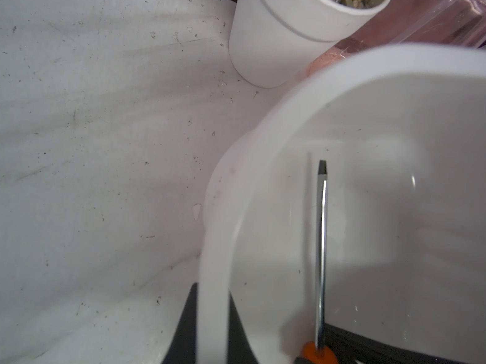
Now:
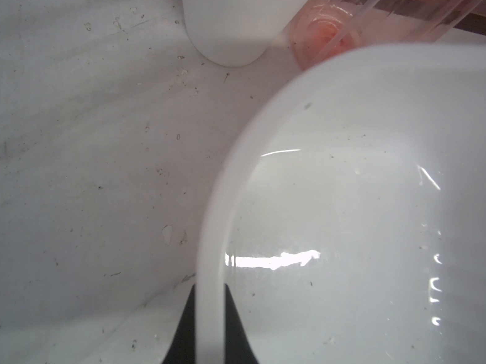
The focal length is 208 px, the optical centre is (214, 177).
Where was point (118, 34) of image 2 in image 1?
[175, 45]
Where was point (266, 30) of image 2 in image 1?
[296, 63]
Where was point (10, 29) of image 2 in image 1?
[92, 25]
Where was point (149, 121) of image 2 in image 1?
[192, 117]
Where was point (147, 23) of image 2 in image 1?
[199, 41]
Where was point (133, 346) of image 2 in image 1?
[158, 301]
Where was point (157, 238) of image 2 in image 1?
[188, 213]
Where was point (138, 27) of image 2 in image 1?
[191, 43]
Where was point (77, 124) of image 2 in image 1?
[135, 109]
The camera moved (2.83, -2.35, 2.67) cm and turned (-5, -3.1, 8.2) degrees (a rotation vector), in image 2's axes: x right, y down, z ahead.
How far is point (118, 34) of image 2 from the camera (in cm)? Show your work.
Same point in image 1: (175, 45)
Lens distortion: small, but non-square pixels can throw off triangulation
Depth by eye ~ 14.9 cm
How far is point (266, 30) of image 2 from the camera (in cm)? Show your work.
Same point in image 1: (296, 63)
Lens distortion: small, but non-square pixels can throw off triangulation
Depth by eye ~ 12.2 cm
